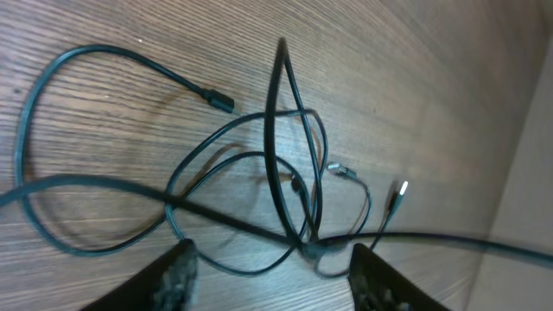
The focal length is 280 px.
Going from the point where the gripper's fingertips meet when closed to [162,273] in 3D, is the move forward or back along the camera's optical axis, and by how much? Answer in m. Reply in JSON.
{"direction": "back", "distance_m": 0.027}

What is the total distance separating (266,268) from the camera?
233 mm

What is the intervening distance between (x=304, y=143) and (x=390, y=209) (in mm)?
184

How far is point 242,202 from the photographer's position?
0.666ft

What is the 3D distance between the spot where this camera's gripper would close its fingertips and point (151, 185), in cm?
9.7

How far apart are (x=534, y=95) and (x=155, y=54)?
922 millimetres

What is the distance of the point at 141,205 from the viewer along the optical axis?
0.158 meters

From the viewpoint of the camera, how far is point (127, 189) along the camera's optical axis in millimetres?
152

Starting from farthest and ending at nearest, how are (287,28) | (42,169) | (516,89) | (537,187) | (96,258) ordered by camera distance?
(537,187), (516,89), (287,28), (96,258), (42,169)

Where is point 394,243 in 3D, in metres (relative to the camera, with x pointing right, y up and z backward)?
(0.159, -0.117, -0.378)

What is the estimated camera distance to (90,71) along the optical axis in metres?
0.131

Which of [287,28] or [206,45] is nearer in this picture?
[206,45]

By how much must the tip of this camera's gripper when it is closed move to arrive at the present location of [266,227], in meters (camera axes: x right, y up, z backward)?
(-0.008, -0.023, -0.128)

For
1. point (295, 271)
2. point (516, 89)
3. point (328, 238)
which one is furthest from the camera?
point (516, 89)

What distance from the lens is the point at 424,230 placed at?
1.439 feet

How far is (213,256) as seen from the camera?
0.197m

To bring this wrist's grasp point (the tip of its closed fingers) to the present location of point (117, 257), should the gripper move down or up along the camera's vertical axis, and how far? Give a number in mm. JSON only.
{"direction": "down", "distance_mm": 23}

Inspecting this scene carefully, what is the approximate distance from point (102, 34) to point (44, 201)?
0.083m

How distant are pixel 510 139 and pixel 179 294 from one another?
2.698ft

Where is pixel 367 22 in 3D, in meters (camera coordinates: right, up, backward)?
(0.080, 0.118, -0.247)

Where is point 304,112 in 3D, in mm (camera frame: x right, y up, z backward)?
(21, 35, -221)

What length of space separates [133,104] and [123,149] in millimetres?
25

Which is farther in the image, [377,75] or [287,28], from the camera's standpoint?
[377,75]

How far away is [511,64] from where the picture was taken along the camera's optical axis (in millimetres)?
540

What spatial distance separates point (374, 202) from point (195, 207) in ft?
0.713

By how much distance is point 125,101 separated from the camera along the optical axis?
0.142 m
